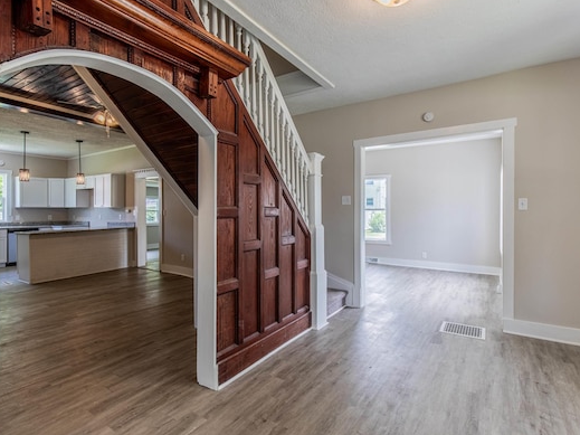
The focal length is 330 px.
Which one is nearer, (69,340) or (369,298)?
(69,340)

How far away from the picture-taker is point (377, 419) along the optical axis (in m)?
2.06

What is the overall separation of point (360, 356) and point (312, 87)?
2.81 meters

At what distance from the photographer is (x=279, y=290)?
302 cm

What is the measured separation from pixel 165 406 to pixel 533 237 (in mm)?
3555

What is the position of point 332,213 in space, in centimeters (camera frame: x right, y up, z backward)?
(55, 6, -446)

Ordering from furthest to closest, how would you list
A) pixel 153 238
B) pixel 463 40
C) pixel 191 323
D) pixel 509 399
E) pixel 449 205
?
pixel 153 238, pixel 449 205, pixel 191 323, pixel 463 40, pixel 509 399

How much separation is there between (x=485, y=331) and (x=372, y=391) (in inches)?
71.5

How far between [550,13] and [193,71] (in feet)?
8.22

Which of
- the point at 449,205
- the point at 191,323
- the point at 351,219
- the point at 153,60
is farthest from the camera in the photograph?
the point at 449,205

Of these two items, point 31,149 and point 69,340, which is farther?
point 31,149

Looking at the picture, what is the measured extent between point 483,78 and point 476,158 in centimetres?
306

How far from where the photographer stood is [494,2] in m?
2.27

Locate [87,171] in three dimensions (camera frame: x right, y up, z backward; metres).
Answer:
(-4.89, 1.11, -7.75)

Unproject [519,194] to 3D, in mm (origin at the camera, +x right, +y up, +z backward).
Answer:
(2254, 235, -3437)

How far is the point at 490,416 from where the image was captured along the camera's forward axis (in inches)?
83.7

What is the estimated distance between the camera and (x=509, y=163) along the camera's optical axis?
3.47 m

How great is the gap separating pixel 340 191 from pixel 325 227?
0.52 meters

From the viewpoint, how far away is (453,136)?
3.77 meters

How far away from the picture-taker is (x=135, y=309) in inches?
160

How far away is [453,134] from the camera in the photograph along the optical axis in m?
3.71

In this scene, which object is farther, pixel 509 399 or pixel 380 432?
pixel 509 399

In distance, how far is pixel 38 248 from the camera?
5.35m
